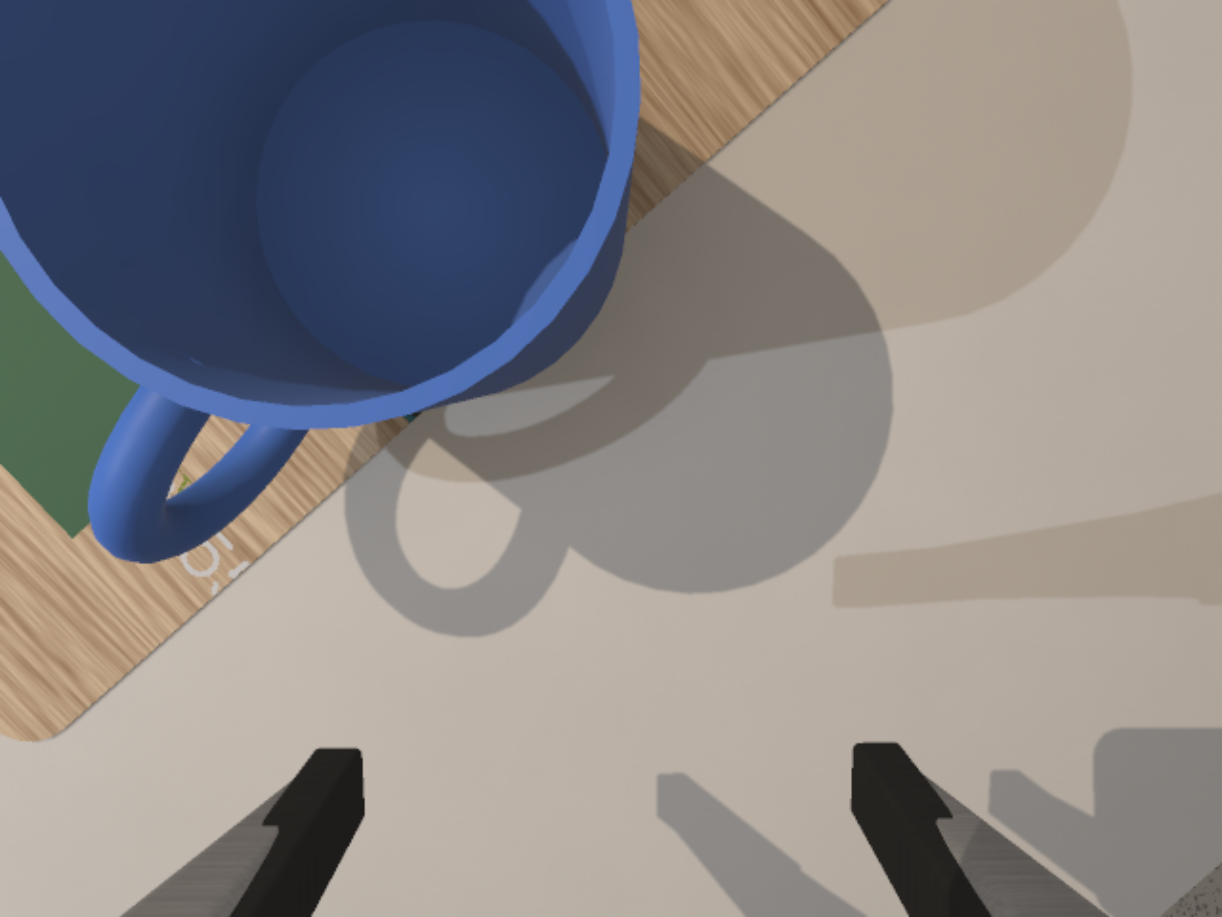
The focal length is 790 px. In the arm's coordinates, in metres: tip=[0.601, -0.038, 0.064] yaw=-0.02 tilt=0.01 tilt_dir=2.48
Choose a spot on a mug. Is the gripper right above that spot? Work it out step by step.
Mug: pixel (306, 214)
Where the gripper would land: (608, 615)
Gap right in the image ≈ -0.065 m
Gap up in the image ≈ 0.092 m
Image right, in the arm's axes = (cos(yaw), sin(yaw)) = (cos(-0.02), sin(-0.02)) = (1.000, -0.020)
Image up, in the arm's axes = (-sin(yaw), cos(yaw)) = (0.020, 1.000)
Move = gap right · image right + gap up · image up = -0.065 · (1.000, -0.020) + 0.092 · (0.020, 1.000) = (-0.063, 0.093) m
Goal = tip + move = (0.601, -0.038) + (-0.063, 0.093) = (0.538, 0.055) m
Length of the move = √((-0.063)² + 0.093²) = 0.112 m
Lined up (within 0.02 m)? 0.112 ≥ 0.02, so no
